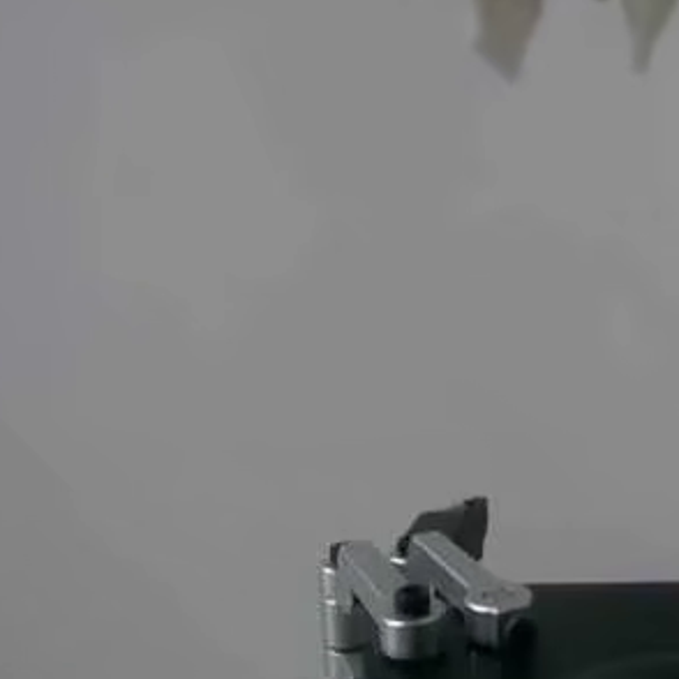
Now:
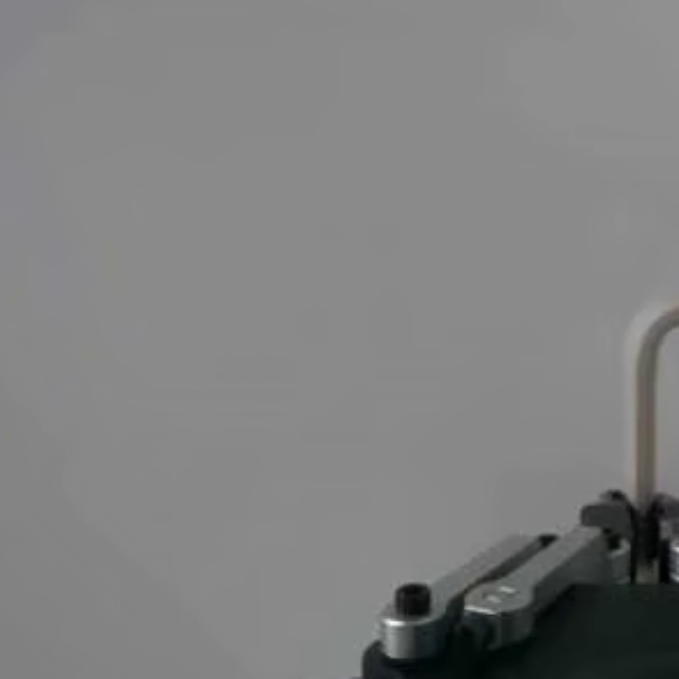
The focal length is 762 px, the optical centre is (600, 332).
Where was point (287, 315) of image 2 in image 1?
[359, 389]
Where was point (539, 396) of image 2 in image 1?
[569, 484]
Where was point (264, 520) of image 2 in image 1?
[310, 570]
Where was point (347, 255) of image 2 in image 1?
[418, 343]
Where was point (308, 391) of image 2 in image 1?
[367, 457]
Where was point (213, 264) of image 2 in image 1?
[303, 338]
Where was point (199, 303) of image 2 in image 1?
[285, 371]
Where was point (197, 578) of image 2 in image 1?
[242, 616]
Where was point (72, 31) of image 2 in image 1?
[220, 137]
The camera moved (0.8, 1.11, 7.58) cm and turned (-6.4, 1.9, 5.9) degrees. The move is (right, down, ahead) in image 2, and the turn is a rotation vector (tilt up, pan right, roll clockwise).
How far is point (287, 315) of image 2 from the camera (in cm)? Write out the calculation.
In image 1: (359, 389)
Lens distortion: small
With the camera's turn undone = (359, 389) rotated by (6.4, -1.9, -5.9) degrees = (335, 330)
Disparity in x = 335 - 287 = 48 px
Pixels from centre = 335 - 600 = -265 px
Depth = (focal length * move right - pixels from centre * move ahead) / disparity = (762 * 0.8 - (-265) * 7.58) / 48 = (609.6 - (-2008.7)) / 48 = 2618.3 / 48 = 54.5 cm
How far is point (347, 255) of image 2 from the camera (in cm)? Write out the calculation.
In image 1: (418, 343)
Lens distortion: small
With the camera's turn undone = (418, 343) rotated by (6.4, -1.9, -5.9) degrees = (388, 278)
Disparity in x = 388 - 347 = 41 px
Pixels from centre = 388 - 600 = -212 px
Depth = (focal length * move right - pixels from centre * move ahead) / disparity = (762 * 0.8 - (-212) * 7.58) / 41 = (609.6 - (-1606.96)) / 41 = 2216.56 / 41 = 54.1 cm
